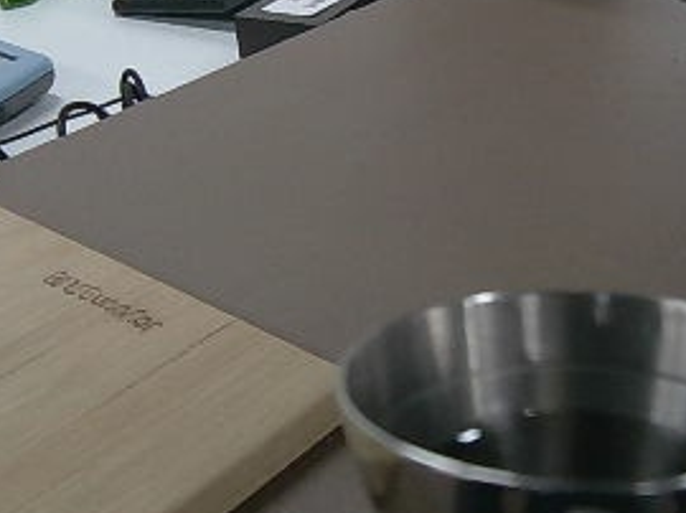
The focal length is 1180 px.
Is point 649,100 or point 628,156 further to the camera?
point 649,100

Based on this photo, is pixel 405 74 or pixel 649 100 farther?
pixel 405 74

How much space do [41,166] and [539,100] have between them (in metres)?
0.28

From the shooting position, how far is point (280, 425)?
0.42m

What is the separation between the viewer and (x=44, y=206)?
610mm

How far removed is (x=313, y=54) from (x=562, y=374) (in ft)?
1.68

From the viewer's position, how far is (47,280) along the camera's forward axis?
51.5 centimetres

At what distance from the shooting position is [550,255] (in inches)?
20.62

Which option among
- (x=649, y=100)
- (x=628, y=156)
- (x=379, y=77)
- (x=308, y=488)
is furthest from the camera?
(x=379, y=77)

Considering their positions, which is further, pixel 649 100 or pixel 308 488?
pixel 649 100

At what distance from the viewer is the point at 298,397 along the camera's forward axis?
427 mm

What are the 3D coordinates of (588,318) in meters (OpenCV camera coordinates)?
(0.059, 0.015, 0.285)

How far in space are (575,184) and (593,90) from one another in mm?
121

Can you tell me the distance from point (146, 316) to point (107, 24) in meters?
0.72

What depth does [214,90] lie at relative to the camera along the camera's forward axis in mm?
727

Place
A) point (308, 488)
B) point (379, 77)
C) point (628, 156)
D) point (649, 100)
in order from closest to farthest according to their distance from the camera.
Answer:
point (308, 488) < point (628, 156) < point (649, 100) < point (379, 77)

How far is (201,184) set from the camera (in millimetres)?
616

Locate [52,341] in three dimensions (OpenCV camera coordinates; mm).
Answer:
(-111, 32, 475)

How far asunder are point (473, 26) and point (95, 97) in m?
0.36

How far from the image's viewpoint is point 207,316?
0.48 metres

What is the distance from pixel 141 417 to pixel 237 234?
0.511 ft

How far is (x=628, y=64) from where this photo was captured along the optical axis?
0.70m

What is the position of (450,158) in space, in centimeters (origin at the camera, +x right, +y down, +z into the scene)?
(5.6, -5.1, 61.5)
